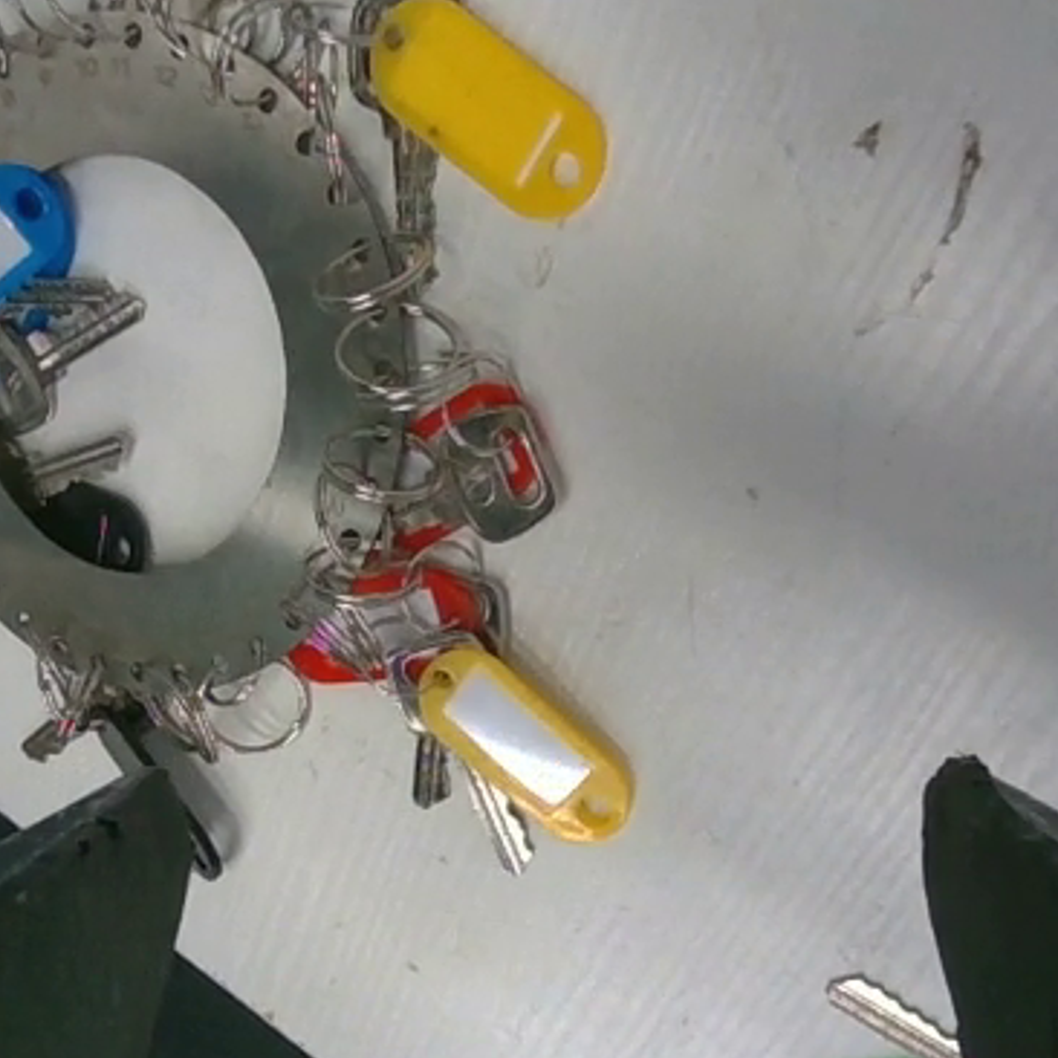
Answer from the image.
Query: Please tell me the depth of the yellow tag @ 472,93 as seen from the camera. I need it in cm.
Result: 22 cm.
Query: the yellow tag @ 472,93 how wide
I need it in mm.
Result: 21 mm.
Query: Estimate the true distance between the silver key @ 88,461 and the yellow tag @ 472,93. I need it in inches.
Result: 5 in.
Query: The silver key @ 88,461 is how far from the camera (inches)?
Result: 11 in.
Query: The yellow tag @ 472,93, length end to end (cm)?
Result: 5 cm.
